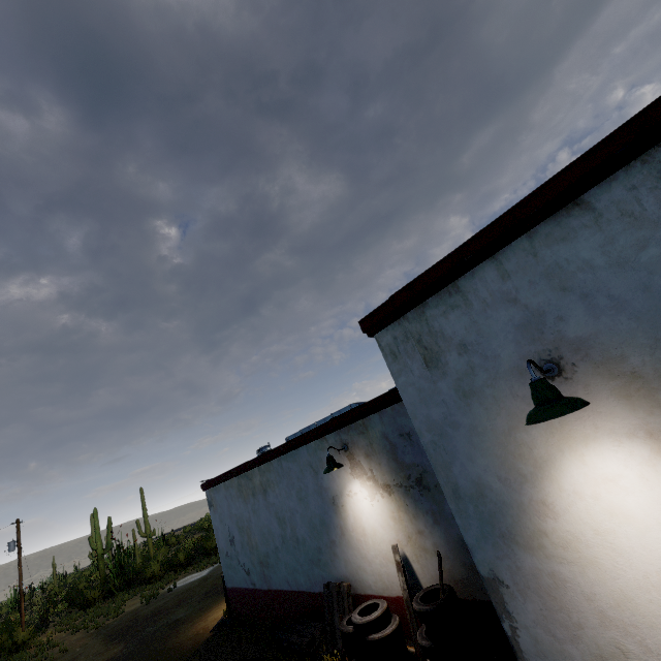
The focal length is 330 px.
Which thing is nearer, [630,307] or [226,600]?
[630,307]

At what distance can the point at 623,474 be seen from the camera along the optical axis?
2629 millimetres

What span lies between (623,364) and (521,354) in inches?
28.6

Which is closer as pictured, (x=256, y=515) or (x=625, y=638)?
(x=625, y=638)

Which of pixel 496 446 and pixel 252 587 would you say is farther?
pixel 252 587

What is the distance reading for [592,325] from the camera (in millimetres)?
2740

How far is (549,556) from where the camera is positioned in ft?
9.87

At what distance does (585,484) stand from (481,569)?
147 centimetres

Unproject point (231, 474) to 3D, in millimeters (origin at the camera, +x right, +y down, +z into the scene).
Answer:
(-3143, 4591, 10531)

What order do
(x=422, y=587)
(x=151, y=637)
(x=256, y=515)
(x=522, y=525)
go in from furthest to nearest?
(x=151, y=637) > (x=256, y=515) > (x=422, y=587) > (x=522, y=525)

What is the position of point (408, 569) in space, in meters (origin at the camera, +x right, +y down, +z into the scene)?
(1.41, 4.33, 5.99)

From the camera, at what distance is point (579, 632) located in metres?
2.87

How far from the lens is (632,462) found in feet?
8.49

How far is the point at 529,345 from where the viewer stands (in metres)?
3.08

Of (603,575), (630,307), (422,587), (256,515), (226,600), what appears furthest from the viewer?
(226,600)

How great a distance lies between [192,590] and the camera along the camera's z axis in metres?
18.5

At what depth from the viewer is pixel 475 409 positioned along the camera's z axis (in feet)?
11.3

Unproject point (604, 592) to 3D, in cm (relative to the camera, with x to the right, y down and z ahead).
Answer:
(227, 217, 274)

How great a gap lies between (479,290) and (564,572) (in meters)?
2.65

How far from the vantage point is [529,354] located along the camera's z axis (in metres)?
3.08

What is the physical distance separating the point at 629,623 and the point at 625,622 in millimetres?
26

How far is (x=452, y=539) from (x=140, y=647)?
13.6 metres

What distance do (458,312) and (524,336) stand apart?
2.23 feet
